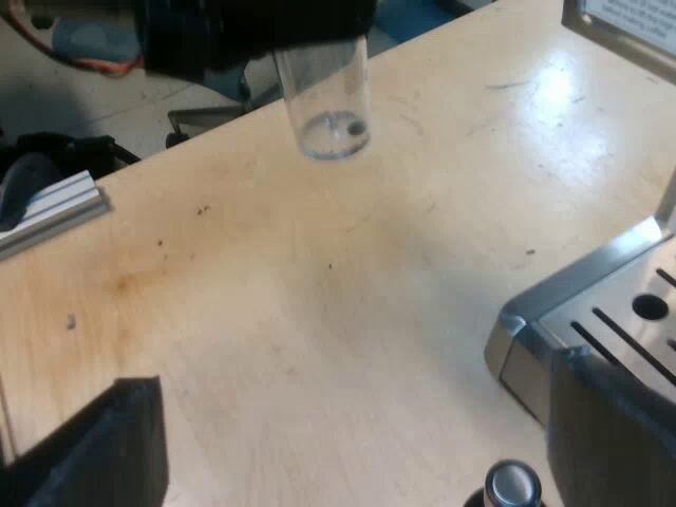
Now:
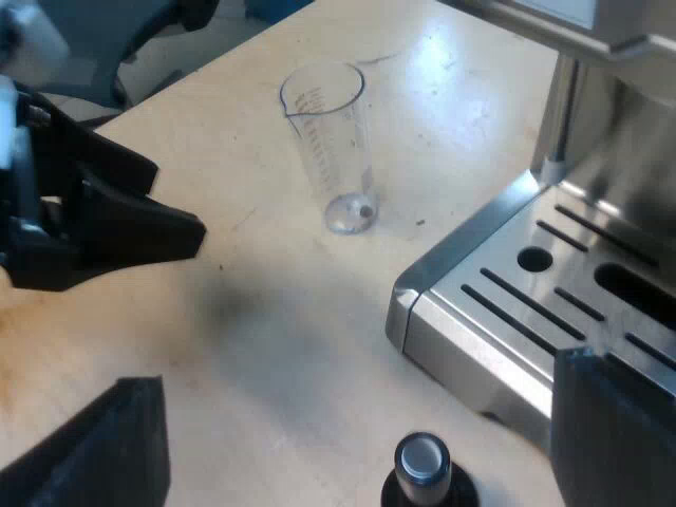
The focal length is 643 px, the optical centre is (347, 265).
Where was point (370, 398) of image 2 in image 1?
[459, 416]
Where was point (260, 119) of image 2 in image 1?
[383, 131]
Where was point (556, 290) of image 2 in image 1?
[668, 341]
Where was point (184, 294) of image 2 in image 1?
[292, 286]
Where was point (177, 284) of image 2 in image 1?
[287, 276]
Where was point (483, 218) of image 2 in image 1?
[600, 257]
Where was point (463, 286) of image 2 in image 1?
[572, 322]
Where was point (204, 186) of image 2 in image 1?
[322, 187]
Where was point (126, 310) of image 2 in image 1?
[237, 293]
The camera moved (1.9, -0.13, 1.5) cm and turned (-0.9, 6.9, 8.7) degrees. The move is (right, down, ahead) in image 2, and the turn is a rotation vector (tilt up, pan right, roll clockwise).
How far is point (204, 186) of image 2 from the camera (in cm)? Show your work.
Same point in image 1: (322, 187)
Lens distortion: small
Corrected for the turn = (322, 187) rotated by (0.9, -6.9, -8.7) degrees = (231, 186)
Parallax in x = 231 − 204 = 27 px
Pixels from centre = 231 − 347 = -116 px
Depth = (focal length × move right − pixels from centre × move ahead) ÷ parallax = (643 × 1.9 − (-116) × 1.5) ÷ 27 = (1221.7 − (-174)) ÷ 27 = 1395.7 ÷ 27 = 51.7 cm
